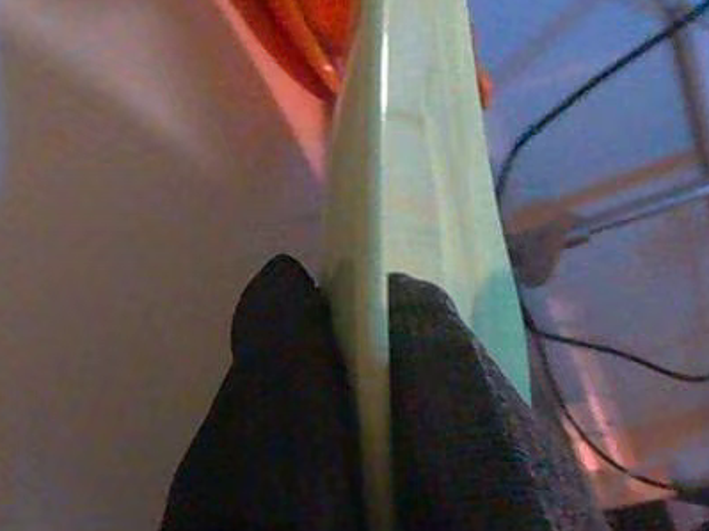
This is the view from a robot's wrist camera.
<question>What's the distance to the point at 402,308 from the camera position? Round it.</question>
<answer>7 cm.</answer>
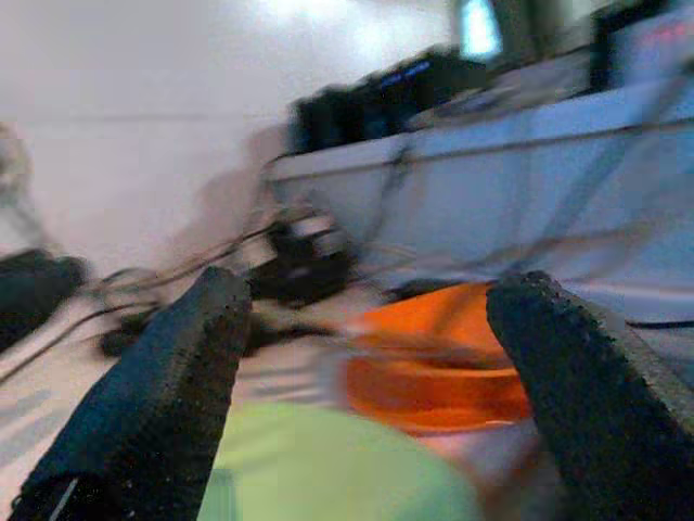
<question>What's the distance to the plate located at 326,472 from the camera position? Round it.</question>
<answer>29 cm.</answer>
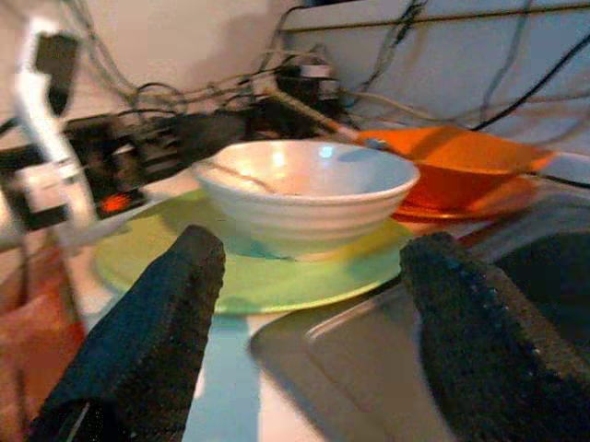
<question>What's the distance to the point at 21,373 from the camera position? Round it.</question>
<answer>39 cm.</answer>
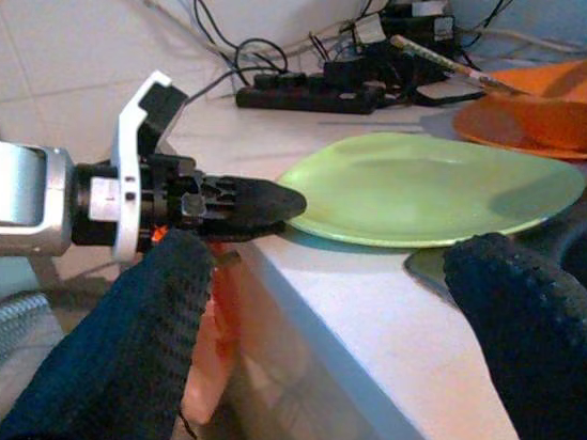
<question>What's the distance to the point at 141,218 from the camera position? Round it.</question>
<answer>26 cm.</answer>
